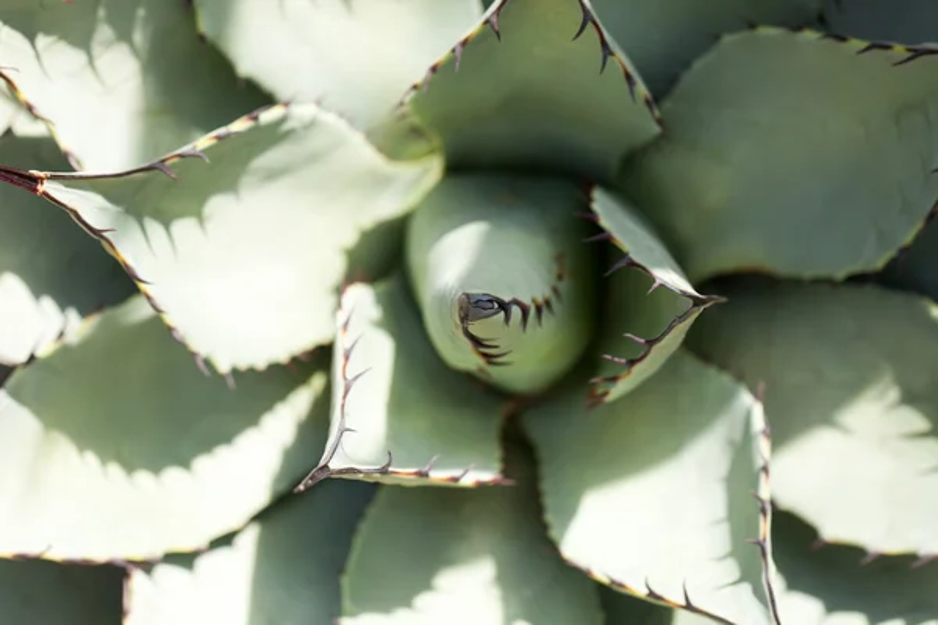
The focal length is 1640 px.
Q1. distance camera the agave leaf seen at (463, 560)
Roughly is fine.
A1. about 62 cm

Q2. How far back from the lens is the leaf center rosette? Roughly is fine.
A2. about 58 cm

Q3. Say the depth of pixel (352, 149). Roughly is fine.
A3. about 63 cm

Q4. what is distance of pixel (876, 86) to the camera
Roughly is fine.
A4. about 58 cm

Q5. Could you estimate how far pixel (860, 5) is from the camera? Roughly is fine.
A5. about 65 cm

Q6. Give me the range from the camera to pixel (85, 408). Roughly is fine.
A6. about 63 cm

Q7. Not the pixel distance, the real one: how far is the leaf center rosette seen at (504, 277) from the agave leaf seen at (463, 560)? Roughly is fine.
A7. about 11 cm

